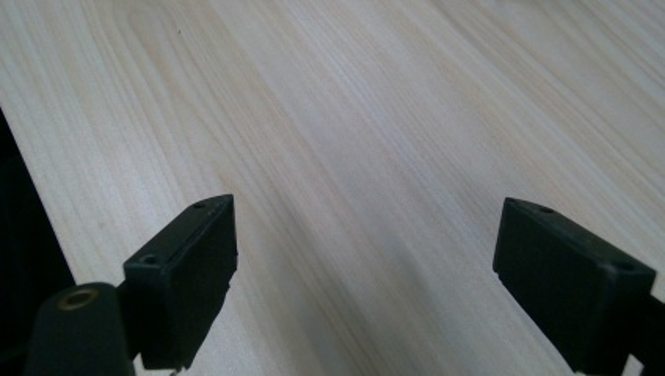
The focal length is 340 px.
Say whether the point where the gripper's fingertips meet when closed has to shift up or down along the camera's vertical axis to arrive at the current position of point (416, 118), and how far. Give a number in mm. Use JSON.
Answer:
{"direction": "up", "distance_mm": 38}

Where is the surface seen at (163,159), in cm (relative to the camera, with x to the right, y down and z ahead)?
(-7.3, -1.3, 14.9)

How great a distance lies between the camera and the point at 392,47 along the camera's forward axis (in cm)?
16.7

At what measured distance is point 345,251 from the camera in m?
0.139

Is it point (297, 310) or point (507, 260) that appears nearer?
point (507, 260)

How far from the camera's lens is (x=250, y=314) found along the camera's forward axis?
5.15 inches

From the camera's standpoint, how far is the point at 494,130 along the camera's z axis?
0.154 metres

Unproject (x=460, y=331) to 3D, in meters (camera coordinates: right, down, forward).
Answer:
(0.049, 0.055, 0.130)

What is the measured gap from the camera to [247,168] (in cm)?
14.8

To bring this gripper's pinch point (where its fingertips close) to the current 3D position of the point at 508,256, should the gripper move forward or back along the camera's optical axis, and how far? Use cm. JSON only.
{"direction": "back", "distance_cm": 2.3}

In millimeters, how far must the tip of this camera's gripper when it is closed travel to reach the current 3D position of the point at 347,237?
31

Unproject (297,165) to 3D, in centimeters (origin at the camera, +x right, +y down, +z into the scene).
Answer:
(-1.5, -1.0, 14.9)

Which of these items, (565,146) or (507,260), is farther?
(565,146)

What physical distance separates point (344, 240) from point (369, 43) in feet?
0.322

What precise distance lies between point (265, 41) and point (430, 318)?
0.146 m

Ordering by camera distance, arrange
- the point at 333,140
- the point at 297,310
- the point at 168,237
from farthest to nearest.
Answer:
the point at 333,140, the point at 297,310, the point at 168,237

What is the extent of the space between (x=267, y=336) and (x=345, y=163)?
0.076m

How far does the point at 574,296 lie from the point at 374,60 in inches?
5.17

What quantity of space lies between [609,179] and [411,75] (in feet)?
0.322

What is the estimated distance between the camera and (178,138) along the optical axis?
0.151m

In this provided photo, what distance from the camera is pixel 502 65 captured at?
16.5cm

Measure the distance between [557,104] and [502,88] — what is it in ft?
0.086

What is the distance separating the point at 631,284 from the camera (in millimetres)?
61

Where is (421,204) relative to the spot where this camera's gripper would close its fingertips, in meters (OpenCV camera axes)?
(0.029, 0.001, 0.032)

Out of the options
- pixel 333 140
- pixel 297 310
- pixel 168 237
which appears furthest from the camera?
pixel 333 140

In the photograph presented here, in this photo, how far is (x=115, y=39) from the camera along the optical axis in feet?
0.545

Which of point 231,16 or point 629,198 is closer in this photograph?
point 629,198
